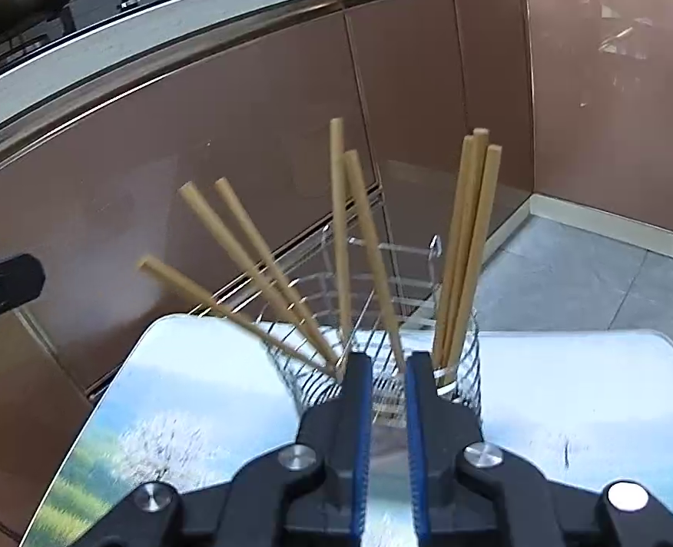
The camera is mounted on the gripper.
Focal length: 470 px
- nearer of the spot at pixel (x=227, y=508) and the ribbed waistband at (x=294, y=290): No ribbed waistband visible
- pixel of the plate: Not in view
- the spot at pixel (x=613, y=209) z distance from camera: 108.2 cm
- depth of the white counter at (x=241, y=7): 49.5 cm
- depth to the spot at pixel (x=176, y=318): 55.9 cm
